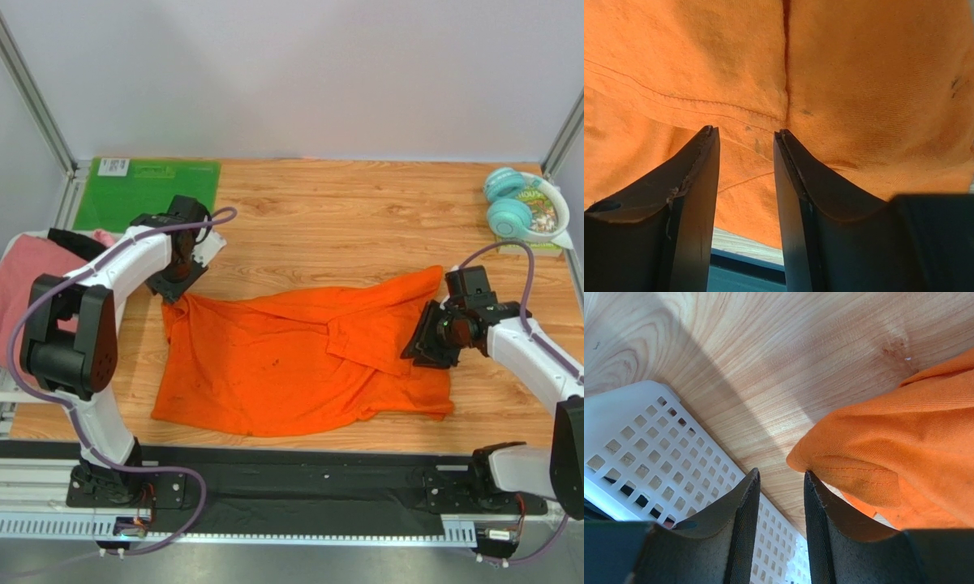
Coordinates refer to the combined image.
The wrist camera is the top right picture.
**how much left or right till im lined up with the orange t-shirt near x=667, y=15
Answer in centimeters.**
It's 3.1 centimeters left.

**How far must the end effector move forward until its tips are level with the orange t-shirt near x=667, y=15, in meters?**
Looks like 0.035 meters.

